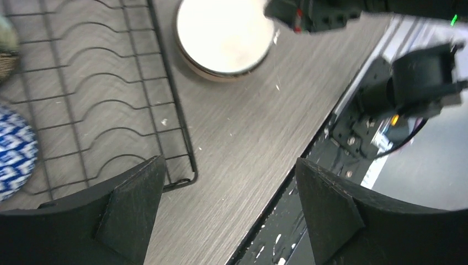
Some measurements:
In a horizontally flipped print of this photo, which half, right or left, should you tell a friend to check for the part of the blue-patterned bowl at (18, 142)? Right
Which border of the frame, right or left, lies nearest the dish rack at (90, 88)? Left
